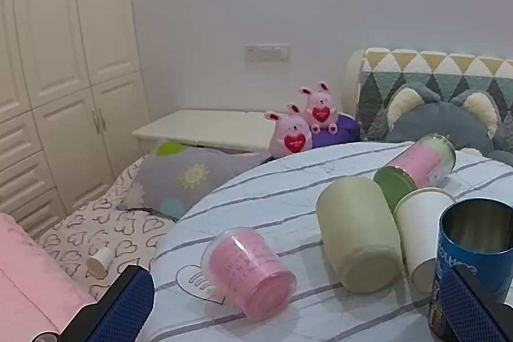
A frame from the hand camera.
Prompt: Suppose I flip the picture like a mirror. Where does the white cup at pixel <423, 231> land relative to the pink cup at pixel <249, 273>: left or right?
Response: left

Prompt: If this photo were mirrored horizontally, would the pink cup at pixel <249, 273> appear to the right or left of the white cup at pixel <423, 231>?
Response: right

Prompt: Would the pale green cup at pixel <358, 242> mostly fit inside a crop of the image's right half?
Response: yes

